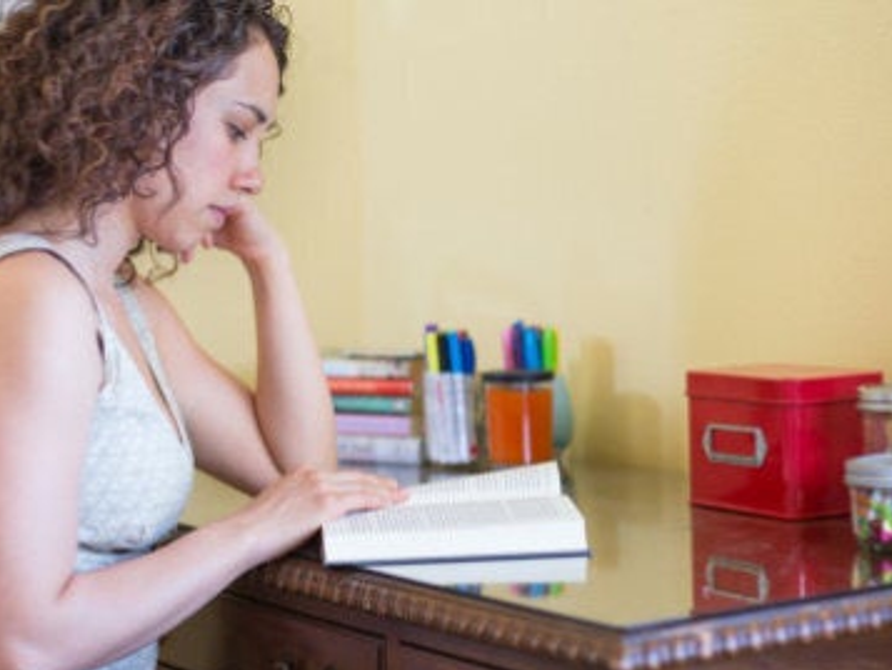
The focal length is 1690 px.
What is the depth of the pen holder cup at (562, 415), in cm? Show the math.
Edge pixels: (560, 374), (561, 455)
Actual size ≈ 9.0 cm
Size in pixels = sqrt((561 - 560)^2 + (455 - 374)^2) = 81 px
Depth = focal length * actual size / size in pixels = 1690 * 9.0 / 81 = 187.8 cm
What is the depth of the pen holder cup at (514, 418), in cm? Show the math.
Edge pixels: (518, 371), (518, 466)
Actual size ≈ 10.2 cm
Size in pixels = 466 - 371 = 95 px
Depth = focal length * actual size / size in pixels = 1690 * 10.2 / 95 = 181.5 cm
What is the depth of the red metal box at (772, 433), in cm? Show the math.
Edge pixels: (685, 378), (883, 378)
Actual size ≈ 17.5 cm
Size in pixels = 883 - 685 = 198 px
Depth = focal length * actual size / size in pixels = 1690 * 17.5 / 198 = 149.4 cm
